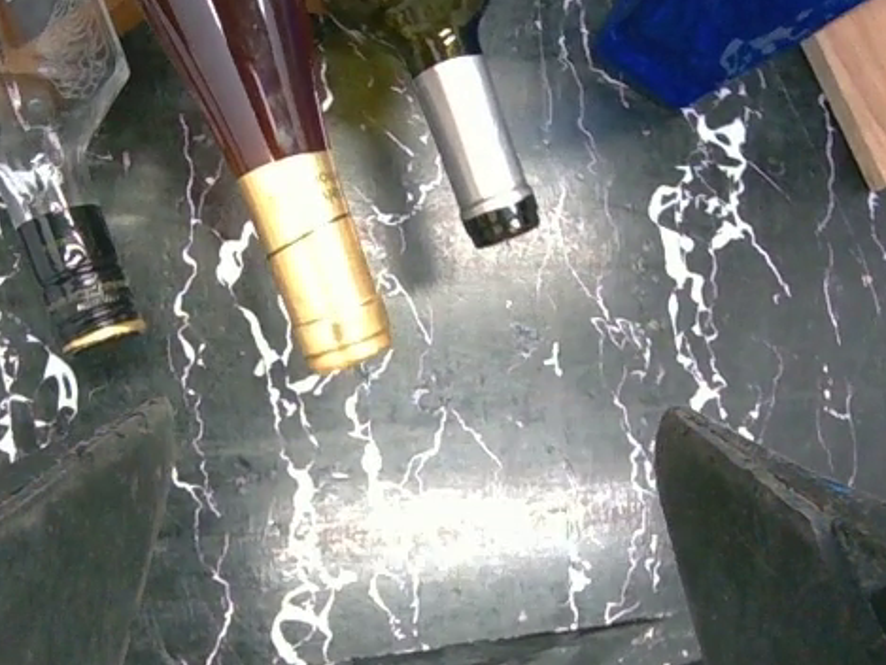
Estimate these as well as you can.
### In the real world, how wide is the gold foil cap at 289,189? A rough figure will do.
26 mm

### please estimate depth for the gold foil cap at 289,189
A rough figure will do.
232 mm

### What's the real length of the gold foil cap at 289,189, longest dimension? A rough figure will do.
61 mm

